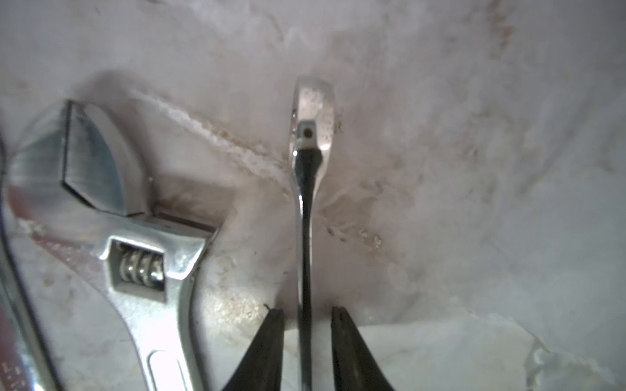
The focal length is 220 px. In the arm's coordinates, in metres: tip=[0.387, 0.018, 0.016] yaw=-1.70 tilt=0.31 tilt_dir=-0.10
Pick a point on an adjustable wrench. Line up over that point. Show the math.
Adjustable wrench: pixel (77, 185)
Going straight down, the gripper lands at: (309, 318)
Error right in the picture ≈ -0.079 m
Error up in the picture ≈ 0.055 m
Picture right, in the arm's axes = (cos(yaw), sin(yaw)) = (cos(-1.70), sin(-1.70)) = (-0.129, -0.992)
Picture up, in the arm's axes = (-sin(yaw), cos(yaw)) = (0.992, -0.129)
Move = error right · picture right + error up · picture up = -0.079 · (-0.129, -0.992) + 0.055 · (0.992, -0.129) = (0.065, 0.071) m
Goal = tip + move = (0.387, 0.018) + (0.065, 0.071) = (0.452, 0.089) m
Length of the move = √(0.065² + 0.071²) = 0.096 m
Lined up already (within 0.02 m)? 0.096 ≥ 0.02, so no
